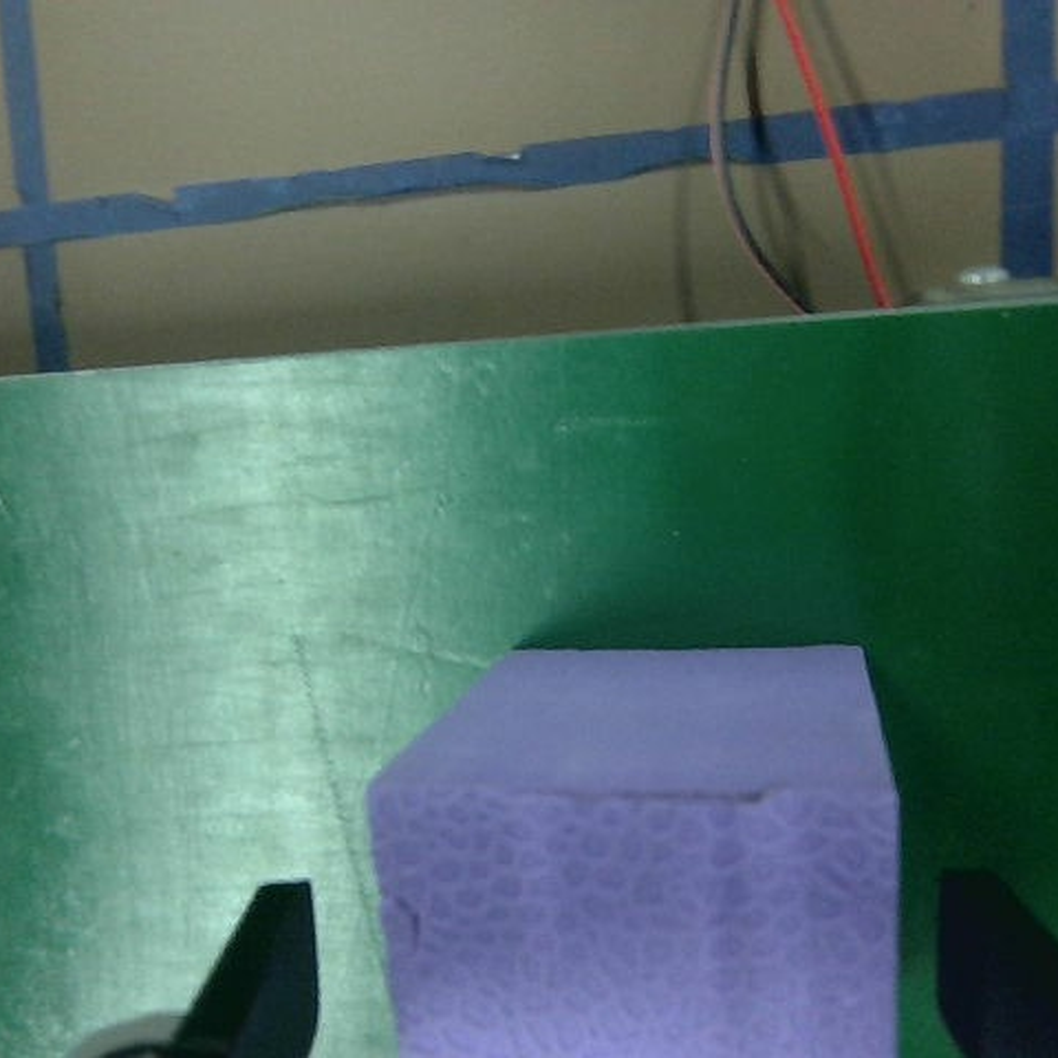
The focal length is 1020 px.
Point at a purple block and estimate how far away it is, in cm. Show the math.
Pixel: (638, 858)
Edges: (373, 851), (900, 851)
Apparent size = 900 - 373 = 527 px
Physical size ≈ 6.4 cm
Distance = focal length * physical size / apparent size = 1020 * 6.4 / 527 = 12.4 cm
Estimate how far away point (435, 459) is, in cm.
17.9
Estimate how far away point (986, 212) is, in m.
0.213
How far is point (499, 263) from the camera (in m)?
0.240
